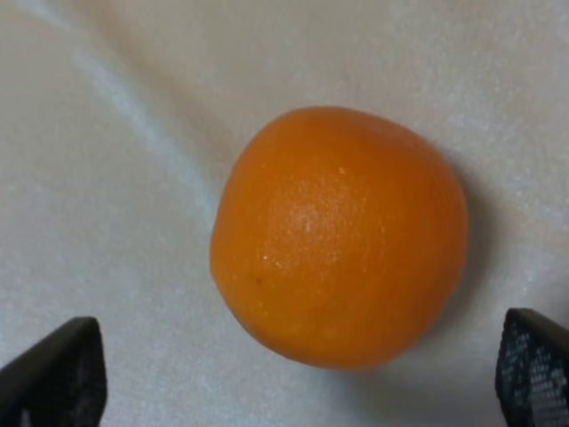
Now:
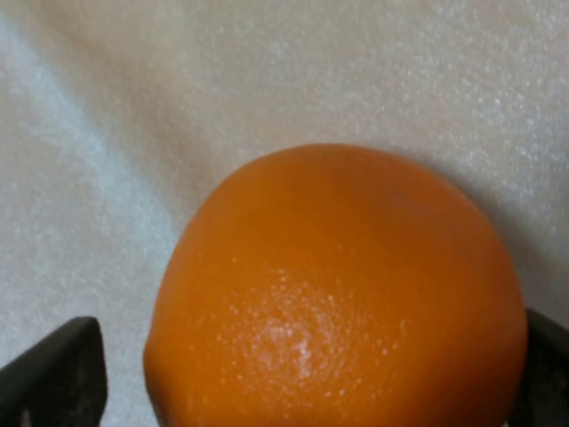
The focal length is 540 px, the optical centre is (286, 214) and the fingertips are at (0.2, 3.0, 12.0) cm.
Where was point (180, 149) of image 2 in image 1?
[207, 133]
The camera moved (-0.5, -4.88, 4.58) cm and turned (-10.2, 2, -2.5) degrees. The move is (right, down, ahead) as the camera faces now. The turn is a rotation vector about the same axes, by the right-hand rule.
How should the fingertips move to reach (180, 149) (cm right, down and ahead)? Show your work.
In image 1: (207, 133)
Lens distortion: small
Without the rotation = (207, 133) rotated by (10.2, -2, 2.5) degrees = (190, 26)
Shift in y = 26 − 149 = -123 px
Pixels from centre = 26 − 214 = -188 px
Depth = (focal length × move down − pixels from centre × move ahead) ÷ shift = (540 × (-4.88) − (-188) × 4.58) ÷ (-123) = (-2635.2 − (-861.04)) ÷ (-123) = -1774.16 ÷ (-123) = 14.4 cm
Right of the camera = (x − centre x) × depth ÷ focal length = (180 − 286) × 14.4 ÷ 540 = -2.8 cm
Down from the camera = (y − centre y) × depth ÷ focal length = (149 − 214) × 14.4 ÷ 540 = -1.7 cm
From the fingertips = (right, down, depth) − fingertips = (-2.8, -1.7, 14.4) − (0.2, 3.0, 12.0) = (-3.0, -4.7, 2.4) cm
Between the fingers? no
